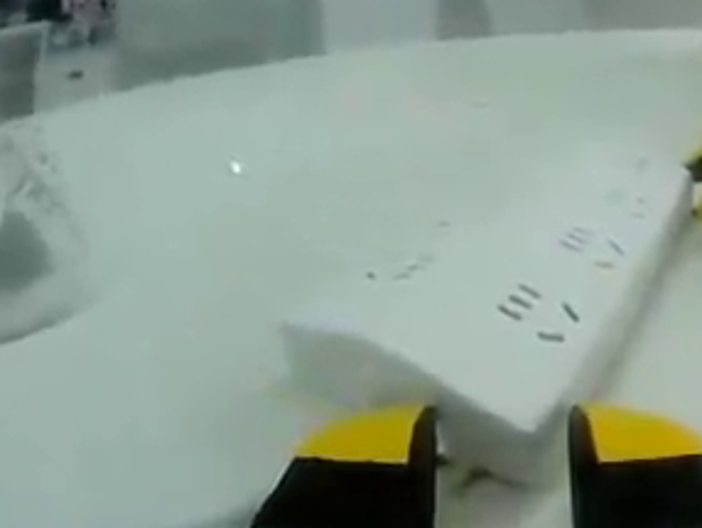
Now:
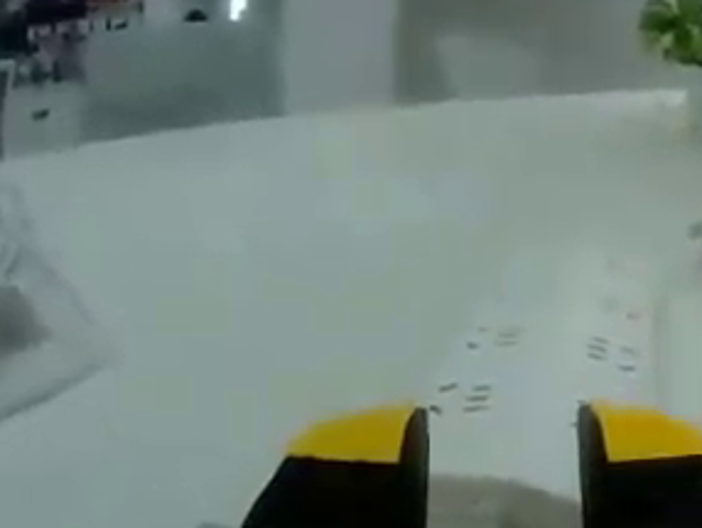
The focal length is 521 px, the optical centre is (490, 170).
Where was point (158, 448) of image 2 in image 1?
[149, 387]
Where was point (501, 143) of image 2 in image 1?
[552, 69]
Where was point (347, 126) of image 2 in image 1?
[388, 57]
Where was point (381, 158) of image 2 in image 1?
[424, 83]
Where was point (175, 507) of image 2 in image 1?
[160, 458]
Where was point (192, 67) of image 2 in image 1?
[227, 13]
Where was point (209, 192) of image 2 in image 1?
[238, 121]
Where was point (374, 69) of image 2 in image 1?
[416, 16]
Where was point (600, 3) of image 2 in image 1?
out of view
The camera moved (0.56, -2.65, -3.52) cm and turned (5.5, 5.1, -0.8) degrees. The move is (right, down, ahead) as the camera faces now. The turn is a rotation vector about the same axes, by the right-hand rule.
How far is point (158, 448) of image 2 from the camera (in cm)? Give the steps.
Match in image 1: (149, 387)
Lens distortion: too large to triangulate
Depth ≈ 15.0 cm
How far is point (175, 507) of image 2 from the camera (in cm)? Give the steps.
Match in image 1: (160, 458)
Lens distortion: too large to triangulate
Depth ≈ 12.6 cm
